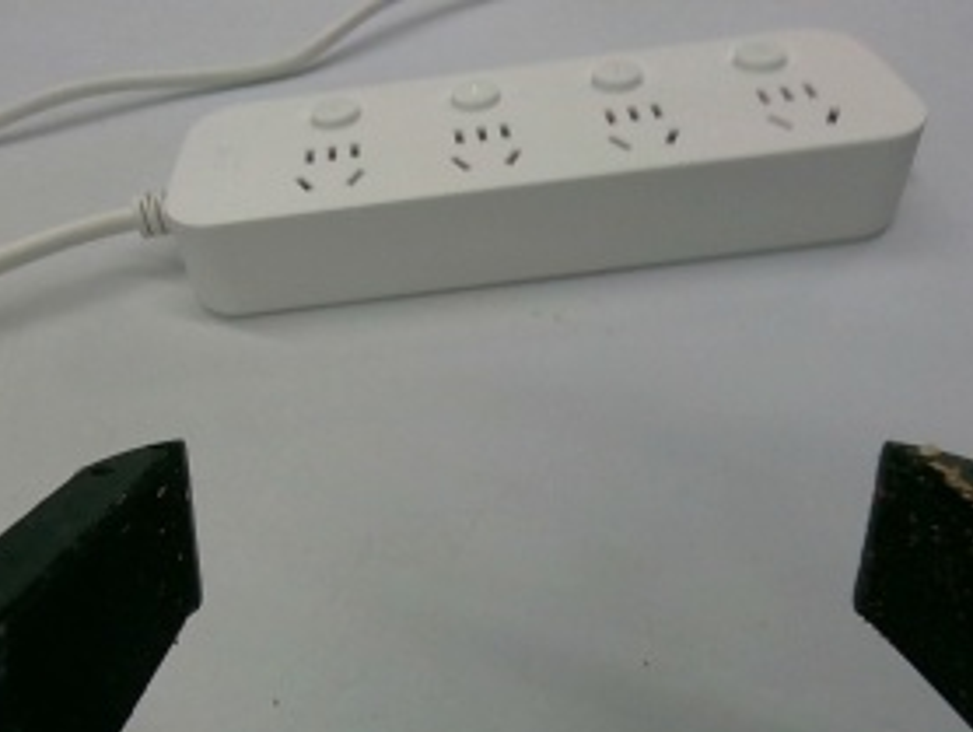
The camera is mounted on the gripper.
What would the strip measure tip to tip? Around 196 millimetres long.
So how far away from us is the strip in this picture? Estimated at 198 millimetres.
